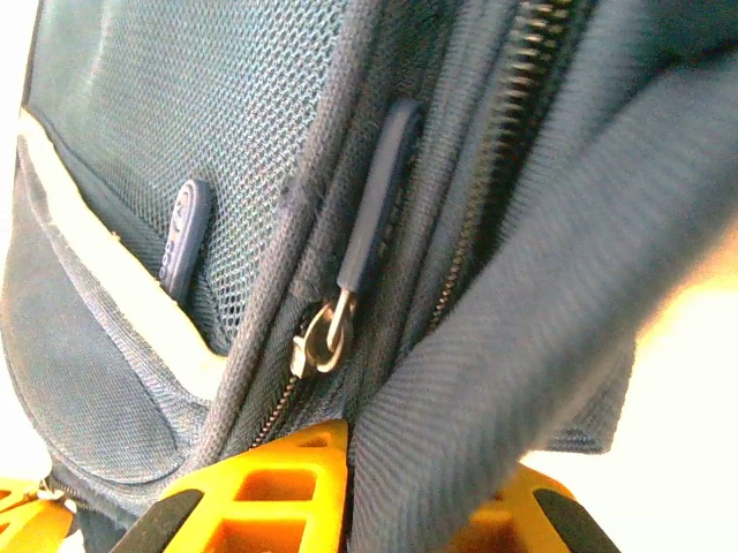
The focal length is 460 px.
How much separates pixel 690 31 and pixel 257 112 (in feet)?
0.260

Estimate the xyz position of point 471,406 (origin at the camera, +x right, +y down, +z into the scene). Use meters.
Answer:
(0.014, 0.018, 0.060)

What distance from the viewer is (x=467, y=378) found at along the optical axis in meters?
0.064

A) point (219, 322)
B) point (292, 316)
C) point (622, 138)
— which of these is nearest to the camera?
point (622, 138)

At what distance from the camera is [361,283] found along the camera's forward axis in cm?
8.3

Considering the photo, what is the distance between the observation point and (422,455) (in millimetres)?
61

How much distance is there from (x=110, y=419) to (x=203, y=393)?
0.055 m

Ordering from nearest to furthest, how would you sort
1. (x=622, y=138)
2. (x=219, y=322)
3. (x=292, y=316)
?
(x=622, y=138)
(x=292, y=316)
(x=219, y=322)

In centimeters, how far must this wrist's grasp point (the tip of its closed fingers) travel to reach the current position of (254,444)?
2.4

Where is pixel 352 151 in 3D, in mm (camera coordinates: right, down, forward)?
(-2, -21, 79)

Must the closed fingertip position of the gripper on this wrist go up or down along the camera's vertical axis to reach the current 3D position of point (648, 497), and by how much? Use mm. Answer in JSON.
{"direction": "down", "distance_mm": 27}

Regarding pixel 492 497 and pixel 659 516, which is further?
pixel 659 516

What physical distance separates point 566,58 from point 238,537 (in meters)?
0.082

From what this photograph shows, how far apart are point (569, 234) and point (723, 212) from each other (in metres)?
0.017

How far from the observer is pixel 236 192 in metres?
0.107

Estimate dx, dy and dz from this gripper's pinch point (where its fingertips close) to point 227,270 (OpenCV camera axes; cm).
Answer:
(-3.4, -3.5, 1.7)

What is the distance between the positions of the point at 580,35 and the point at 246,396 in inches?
3.32

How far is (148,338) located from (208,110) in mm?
63

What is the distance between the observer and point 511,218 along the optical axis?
0.250 ft

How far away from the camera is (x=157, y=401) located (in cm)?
12.5

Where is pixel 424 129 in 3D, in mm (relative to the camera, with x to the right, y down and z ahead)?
(10, -25, 79)

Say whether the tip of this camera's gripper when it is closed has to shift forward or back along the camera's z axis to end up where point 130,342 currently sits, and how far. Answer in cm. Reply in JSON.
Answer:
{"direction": "forward", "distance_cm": 3.7}

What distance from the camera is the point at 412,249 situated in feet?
0.265

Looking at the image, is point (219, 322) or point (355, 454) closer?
point (355, 454)

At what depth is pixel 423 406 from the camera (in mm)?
67

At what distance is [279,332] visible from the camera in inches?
3.42
